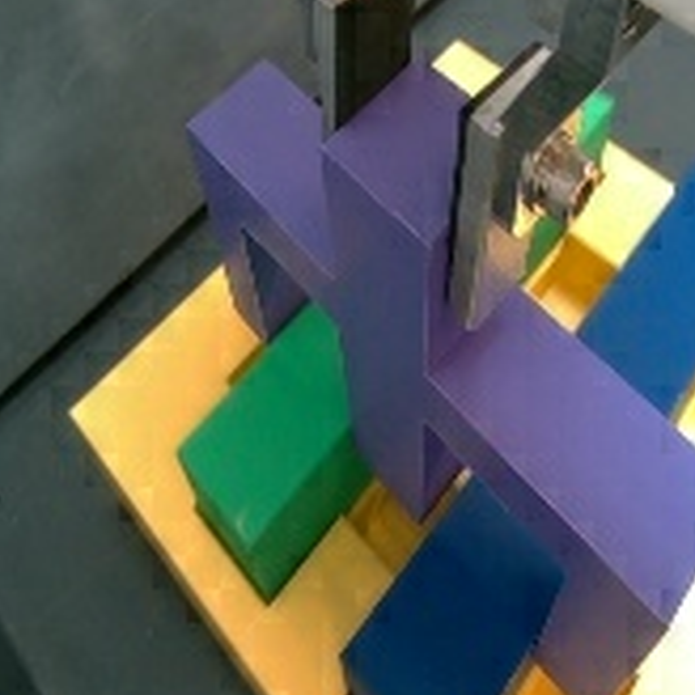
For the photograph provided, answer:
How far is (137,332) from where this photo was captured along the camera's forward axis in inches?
13.44

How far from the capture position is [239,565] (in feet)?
0.73

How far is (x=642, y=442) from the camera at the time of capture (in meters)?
0.14

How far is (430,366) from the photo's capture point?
0.497 ft

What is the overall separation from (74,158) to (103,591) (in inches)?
6.32

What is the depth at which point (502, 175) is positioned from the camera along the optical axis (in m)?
0.11

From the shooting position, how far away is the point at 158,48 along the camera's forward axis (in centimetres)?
35.5

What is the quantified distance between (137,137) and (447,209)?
26.2 centimetres

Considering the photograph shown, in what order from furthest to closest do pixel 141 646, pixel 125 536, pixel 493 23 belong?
pixel 493 23
pixel 125 536
pixel 141 646

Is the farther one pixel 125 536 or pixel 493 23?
pixel 493 23

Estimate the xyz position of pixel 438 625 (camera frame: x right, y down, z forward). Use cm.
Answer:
(2.5, 5.6, 17.7)

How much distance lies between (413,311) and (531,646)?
82mm

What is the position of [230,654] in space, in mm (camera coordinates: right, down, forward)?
(-42, 83, 238)

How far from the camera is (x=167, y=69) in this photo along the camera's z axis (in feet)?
1.17

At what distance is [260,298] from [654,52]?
32.1 cm

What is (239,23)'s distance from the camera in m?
0.38

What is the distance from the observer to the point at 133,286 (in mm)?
356

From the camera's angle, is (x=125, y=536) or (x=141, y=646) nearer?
(x=141, y=646)

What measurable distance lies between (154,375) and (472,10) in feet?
1.00

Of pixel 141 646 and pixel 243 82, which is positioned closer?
pixel 243 82

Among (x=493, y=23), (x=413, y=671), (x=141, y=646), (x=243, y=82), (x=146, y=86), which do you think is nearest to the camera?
(x=413, y=671)

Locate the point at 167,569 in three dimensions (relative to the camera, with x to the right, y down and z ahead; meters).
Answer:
(-0.075, 0.070, 0.281)

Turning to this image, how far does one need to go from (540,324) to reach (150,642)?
19.1 centimetres
